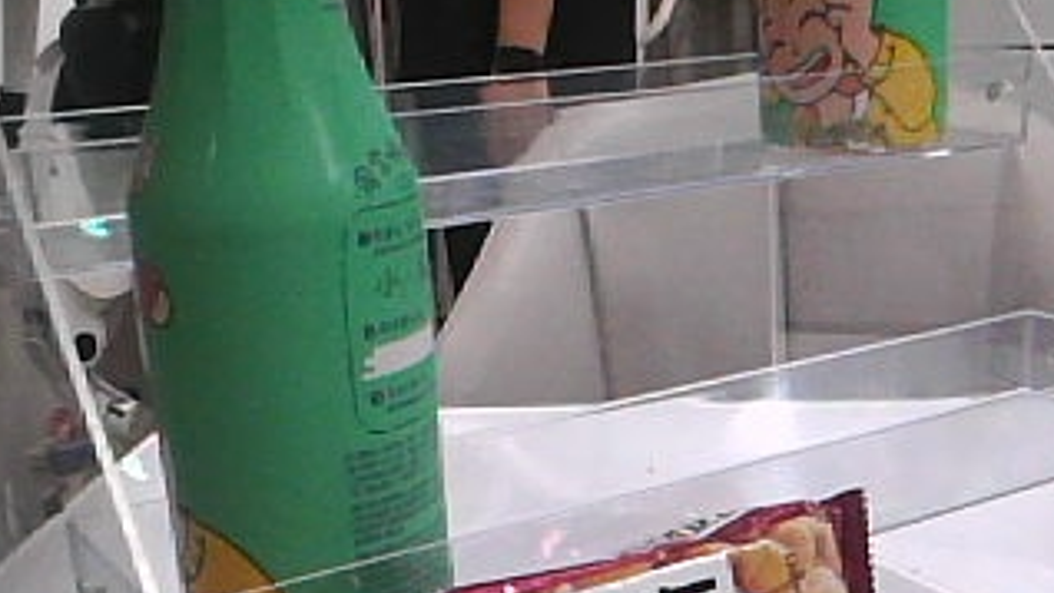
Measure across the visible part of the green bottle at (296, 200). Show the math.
Physical size ≈ 6.4 cm
Endpoints: (129, 220), (419, 187)
Size in pixels = √((419 − 129)² + (220 − 187)²) = 292 px
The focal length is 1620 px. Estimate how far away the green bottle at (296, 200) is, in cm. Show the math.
Depth = focal length × physical size ÷ size in pixels = 1620 × 6.4 ÷ 292 = 35.5 cm
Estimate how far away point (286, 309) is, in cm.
35.9
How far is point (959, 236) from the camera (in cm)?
108.1
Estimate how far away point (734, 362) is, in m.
1.092
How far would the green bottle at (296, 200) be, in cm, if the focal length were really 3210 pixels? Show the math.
Depth = focal length × physical size ÷ size in pixels = 3210 × 6.4 ÷ 292 = 70.4 cm
